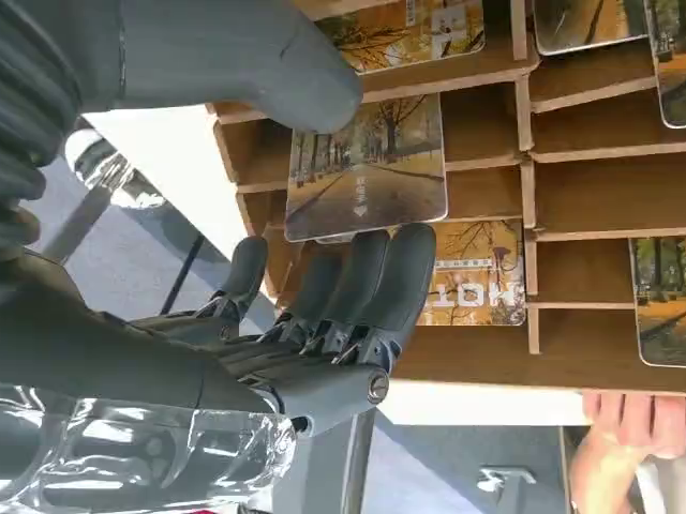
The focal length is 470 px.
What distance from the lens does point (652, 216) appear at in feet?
0.497

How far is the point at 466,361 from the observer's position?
0.203 metres

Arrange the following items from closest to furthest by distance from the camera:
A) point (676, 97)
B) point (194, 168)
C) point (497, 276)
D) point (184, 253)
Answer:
point (676, 97) → point (497, 276) → point (194, 168) → point (184, 253)

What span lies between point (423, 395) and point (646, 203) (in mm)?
420

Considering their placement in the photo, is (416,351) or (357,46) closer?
(357,46)

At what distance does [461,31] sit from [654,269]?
0.344 ft

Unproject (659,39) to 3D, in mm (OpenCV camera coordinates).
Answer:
(90, -62, 129)

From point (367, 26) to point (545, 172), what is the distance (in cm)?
8.8

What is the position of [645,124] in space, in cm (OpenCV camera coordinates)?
(9.2, -4.0, 13.9)

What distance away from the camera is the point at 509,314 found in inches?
6.97

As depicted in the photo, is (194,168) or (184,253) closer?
(194,168)

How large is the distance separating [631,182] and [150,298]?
80.38 inches

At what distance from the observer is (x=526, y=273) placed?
0.565ft

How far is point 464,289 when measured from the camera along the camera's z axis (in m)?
0.186

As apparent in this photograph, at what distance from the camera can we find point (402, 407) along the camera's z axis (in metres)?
0.578

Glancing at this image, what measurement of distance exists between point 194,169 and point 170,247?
1512mm

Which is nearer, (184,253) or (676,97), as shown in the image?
(676,97)

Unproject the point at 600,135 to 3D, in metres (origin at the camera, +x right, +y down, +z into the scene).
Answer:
(0.080, -0.038, 0.142)

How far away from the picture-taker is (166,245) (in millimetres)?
1712

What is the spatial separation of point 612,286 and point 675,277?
0.020 meters

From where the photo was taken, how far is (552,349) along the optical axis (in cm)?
18.9

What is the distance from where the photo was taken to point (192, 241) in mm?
1670

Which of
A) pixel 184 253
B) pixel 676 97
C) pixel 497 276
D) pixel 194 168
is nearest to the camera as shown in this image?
pixel 676 97
